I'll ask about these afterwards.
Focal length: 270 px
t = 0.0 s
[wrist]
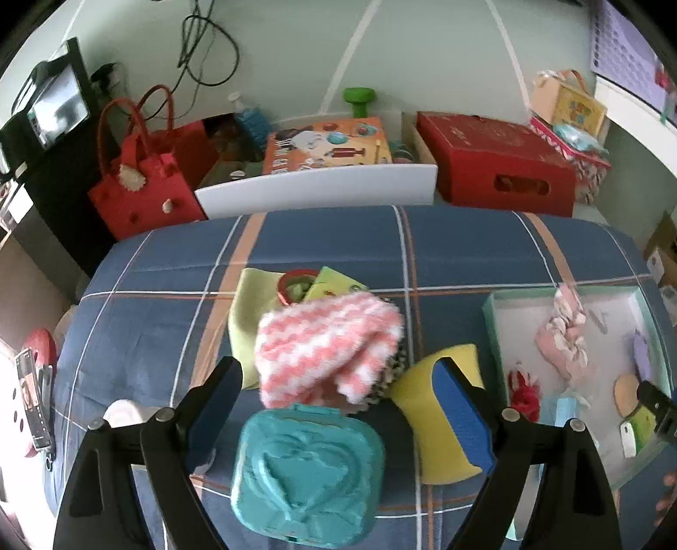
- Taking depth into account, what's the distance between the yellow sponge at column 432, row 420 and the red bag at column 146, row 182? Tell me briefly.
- approx 0.580 m
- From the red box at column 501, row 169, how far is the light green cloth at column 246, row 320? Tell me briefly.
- About 0.492 m, straight-line.
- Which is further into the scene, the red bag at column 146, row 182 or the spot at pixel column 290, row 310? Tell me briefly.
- Farther: the red bag at column 146, row 182
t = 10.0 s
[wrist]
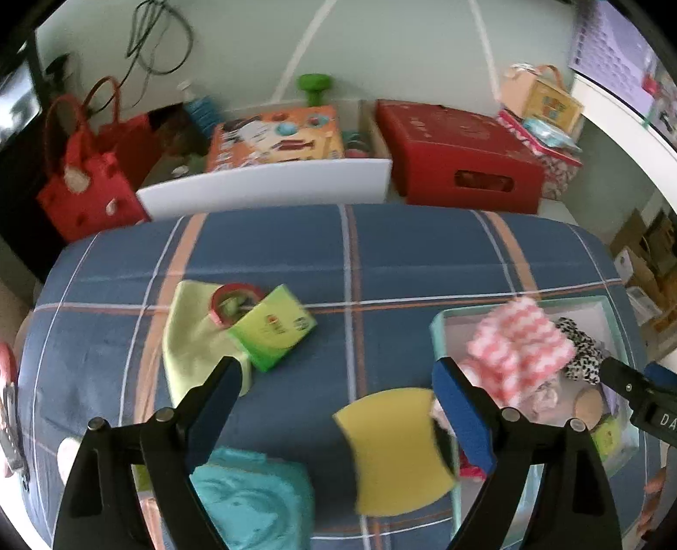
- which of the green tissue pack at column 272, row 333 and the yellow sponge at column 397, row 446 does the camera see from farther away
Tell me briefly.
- The green tissue pack is further.
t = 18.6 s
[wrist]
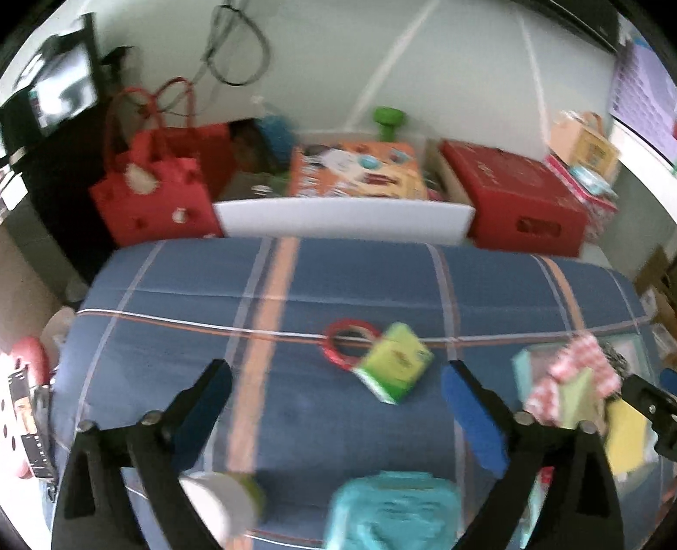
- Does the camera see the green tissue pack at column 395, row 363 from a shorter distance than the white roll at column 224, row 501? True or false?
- False
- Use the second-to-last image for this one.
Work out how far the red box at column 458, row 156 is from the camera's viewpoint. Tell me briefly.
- 0.398 m, roughly.
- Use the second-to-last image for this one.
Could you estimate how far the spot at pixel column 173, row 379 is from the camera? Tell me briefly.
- Close to 0.189 m.
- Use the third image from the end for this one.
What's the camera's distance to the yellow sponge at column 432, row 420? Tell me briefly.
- Around 0.155 m.
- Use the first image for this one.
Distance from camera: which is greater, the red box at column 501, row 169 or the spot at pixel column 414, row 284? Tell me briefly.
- It's the red box at column 501, row 169.
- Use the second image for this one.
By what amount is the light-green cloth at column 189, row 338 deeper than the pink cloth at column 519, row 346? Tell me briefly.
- My estimate is 0.042 m.
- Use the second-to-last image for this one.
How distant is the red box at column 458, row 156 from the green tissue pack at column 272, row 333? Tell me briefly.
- About 0.413 m apart.
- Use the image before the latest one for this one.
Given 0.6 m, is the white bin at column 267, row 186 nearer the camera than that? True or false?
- True
